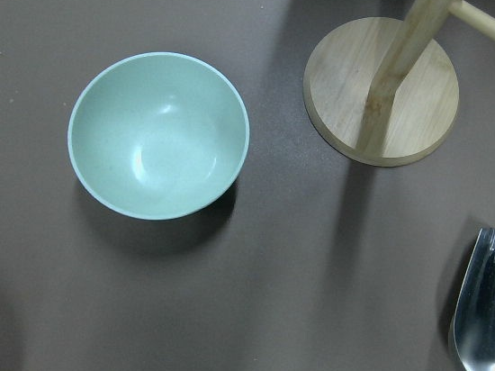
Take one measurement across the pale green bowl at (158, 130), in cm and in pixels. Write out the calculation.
Real size ≈ 13.3 cm
Edge pixels: (67, 135), (248, 135)
Size in the image = 248 - 67 = 181 px
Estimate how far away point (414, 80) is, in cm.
39.3
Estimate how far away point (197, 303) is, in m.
0.343
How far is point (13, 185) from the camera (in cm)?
35.2
